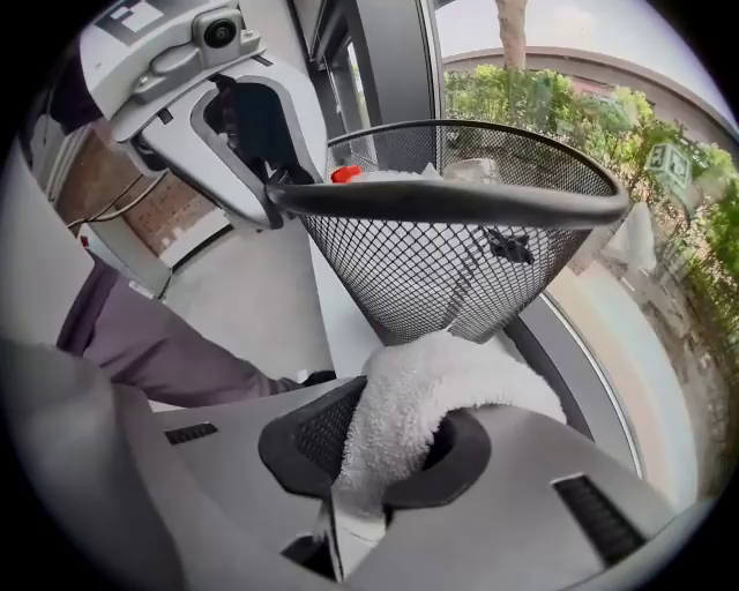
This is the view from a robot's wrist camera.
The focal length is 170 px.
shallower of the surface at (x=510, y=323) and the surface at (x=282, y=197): The surface at (x=282, y=197).
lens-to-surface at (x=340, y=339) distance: 30.3 centimeters.
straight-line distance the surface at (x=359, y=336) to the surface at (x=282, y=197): 26.3 centimeters.
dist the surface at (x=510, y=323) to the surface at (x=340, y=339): 29.5 centimeters.
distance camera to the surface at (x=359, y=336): 30.3 centimeters.
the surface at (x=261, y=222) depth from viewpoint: 8.1 centimeters.
